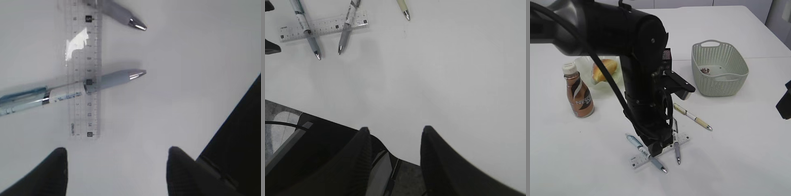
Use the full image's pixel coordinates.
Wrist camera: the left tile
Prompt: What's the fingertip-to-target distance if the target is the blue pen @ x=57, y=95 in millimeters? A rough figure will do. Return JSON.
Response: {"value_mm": 100}

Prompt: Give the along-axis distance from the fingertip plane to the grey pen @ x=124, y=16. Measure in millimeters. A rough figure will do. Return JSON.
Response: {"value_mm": 90}

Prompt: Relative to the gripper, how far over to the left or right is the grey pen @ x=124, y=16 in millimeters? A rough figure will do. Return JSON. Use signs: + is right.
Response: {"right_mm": 6}

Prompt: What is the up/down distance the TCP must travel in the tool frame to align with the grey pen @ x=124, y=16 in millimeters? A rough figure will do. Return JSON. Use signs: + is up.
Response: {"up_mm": 73}

